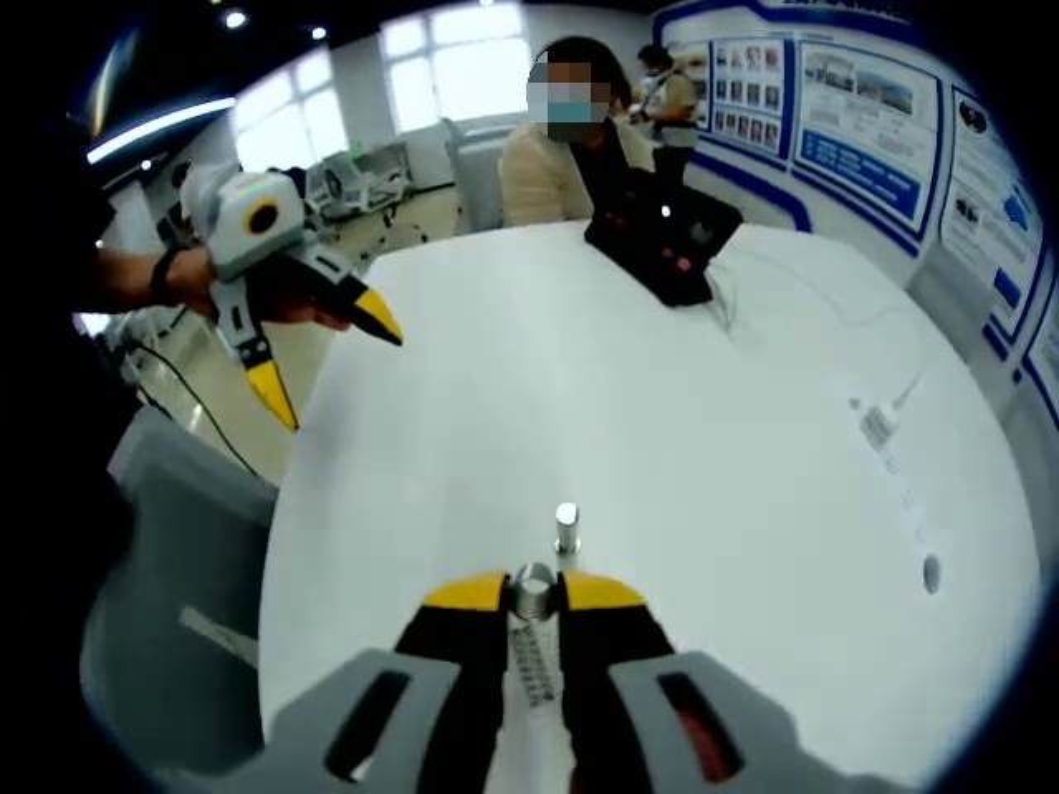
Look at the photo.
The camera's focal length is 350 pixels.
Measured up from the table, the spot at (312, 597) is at 0.0 cm.
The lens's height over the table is 22.3 cm.
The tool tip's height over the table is 8.7 cm.
